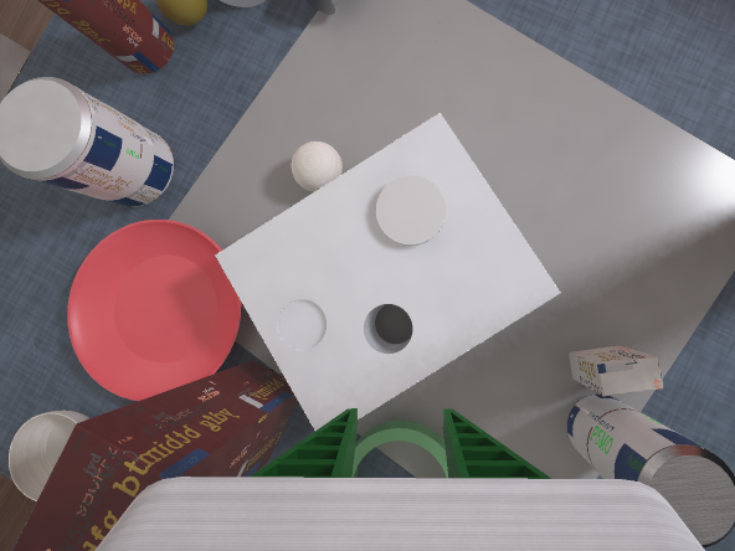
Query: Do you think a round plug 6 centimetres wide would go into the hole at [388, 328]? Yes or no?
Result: No
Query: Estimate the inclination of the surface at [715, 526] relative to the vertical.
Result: 90°
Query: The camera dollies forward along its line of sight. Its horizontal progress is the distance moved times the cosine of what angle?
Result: 81°
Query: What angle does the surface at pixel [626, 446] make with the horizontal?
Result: 90°
